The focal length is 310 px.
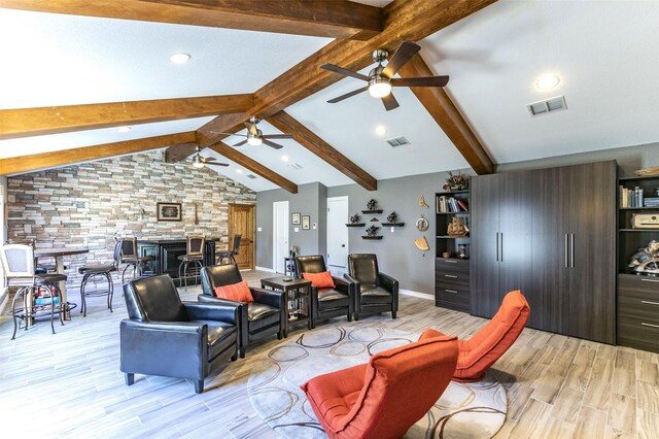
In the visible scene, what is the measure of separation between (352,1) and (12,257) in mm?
5138

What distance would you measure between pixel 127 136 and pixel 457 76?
18.1ft

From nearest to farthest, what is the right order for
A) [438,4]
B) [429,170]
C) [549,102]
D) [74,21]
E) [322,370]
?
[74,21]
[438,4]
[322,370]
[549,102]
[429,170]

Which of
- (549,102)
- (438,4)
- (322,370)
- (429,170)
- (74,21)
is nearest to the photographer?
(74,21)

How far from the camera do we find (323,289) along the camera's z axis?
486cm

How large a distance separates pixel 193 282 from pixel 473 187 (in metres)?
6.46

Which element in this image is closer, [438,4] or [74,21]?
[74,21]

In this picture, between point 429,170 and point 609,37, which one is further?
point 429,170

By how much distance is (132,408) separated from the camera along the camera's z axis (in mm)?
2561

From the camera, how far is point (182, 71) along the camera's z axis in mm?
3262

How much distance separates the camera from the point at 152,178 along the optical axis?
8.34m

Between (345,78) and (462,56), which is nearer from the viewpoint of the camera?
(462,56)

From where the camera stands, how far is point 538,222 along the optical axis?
177 inches

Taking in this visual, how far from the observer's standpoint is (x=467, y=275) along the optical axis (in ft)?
17.3

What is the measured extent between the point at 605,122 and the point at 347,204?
5146mm

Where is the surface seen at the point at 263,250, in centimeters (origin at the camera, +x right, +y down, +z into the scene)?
(-218, 103, 1030)

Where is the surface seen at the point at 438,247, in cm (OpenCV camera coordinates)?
(203, 53, 586)

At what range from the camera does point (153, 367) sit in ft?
9.21

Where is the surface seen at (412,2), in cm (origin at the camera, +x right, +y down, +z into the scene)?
(71, -186, 269)

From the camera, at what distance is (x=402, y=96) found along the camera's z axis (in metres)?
4.39

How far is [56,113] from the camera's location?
3322mm

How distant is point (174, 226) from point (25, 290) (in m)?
4.48

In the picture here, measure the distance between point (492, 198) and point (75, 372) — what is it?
576 cm
